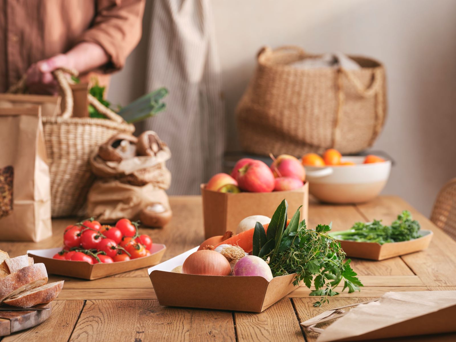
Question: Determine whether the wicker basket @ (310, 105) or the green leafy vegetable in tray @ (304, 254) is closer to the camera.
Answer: the green leafy vegetable in tray

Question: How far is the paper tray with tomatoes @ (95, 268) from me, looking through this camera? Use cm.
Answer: 127.5 cm

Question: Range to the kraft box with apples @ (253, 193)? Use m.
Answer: 1.450 m

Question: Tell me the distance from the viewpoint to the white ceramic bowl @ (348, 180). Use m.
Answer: 1.807 m

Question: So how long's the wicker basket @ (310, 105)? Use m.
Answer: 0.499 m

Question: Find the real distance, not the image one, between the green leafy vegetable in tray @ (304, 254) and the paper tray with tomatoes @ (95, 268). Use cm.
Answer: 37.4 cm

